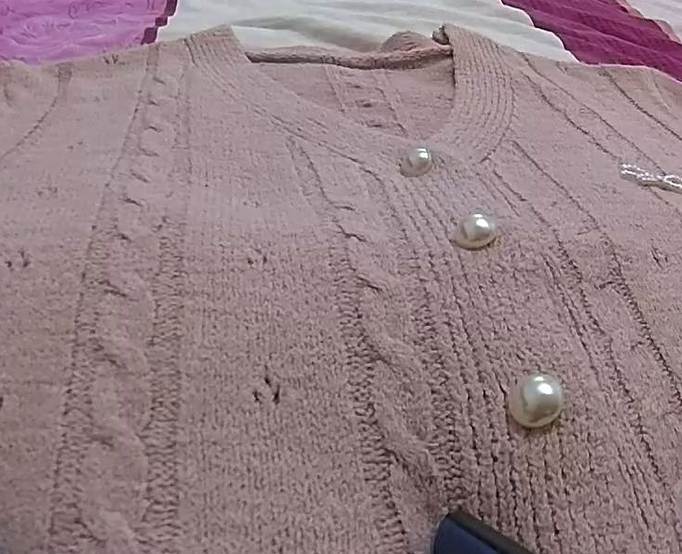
Let me check the distance from the surface at column 568, row 390 to the surface at column 80, row 452.
Options: 69 mm | 123 mm
=> 123 mm
Work out how far the surface at column 476, row 450 is from the camera's viewpoint.
Options: 227 mm | 160 mm
=> 160 mm
Tell me if the surface at column 629, row 124 is beyond 200 mm from the camera.
Options: Yes | No
=> Yes
Estimate how far from the lens the surface at column 222, row 352 is.
Options: 328 mm | 176 mm
=> 176 mm
How far away does the surface at column 568, row 390 sit from the point where this was shot?
Options: 173 mm | 766 mm | 364 mm
=> 173 mm
In the actual world, the surface at column 476, row 450 is how far from the surface at column 629, row 124?
Options: 157 mm | 264 mm
=> 264 mm
